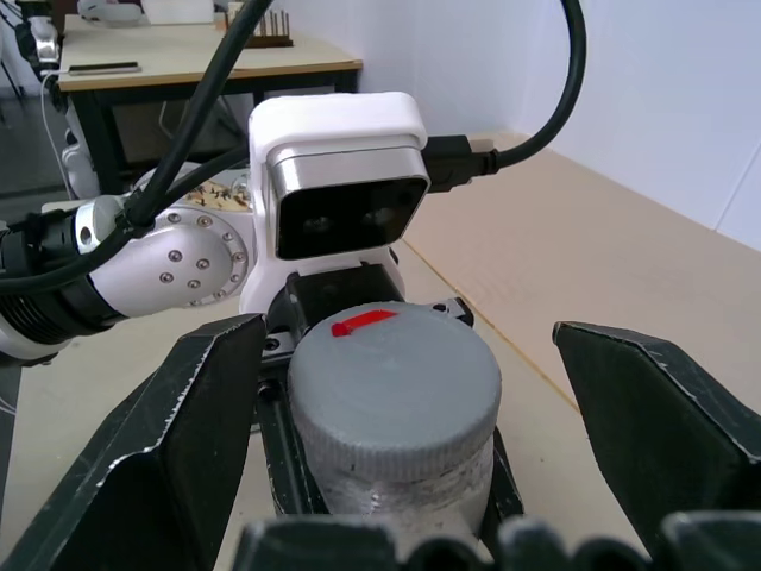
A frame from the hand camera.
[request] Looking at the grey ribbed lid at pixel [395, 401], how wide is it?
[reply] about 4.4 centimetres
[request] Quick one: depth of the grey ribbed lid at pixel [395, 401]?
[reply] about 9.5 centimetres
